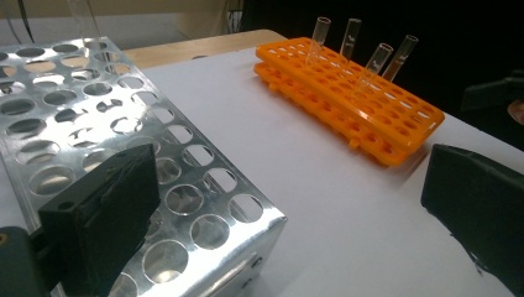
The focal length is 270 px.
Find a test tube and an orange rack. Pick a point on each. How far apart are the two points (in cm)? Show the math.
Test tube: pixel (409, 40), depth: about 32.1 cm
Orange rack: pixel (386, 120), depth: about 30.2 cm
Offset in the image plane: about 10.7 cm
Depth offset = 32.1 - 30.2 = 1.9 cm
Straight-line distance = sqrt(offset in the image plane^2 + depth offset^2) = sqrt(10.7^2 + 1.9^2) = 10.9 cm
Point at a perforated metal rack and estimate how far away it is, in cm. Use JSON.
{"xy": [84, 108], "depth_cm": 17.5}
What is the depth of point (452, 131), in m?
0.408
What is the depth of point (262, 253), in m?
0.155
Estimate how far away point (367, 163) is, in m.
0.310
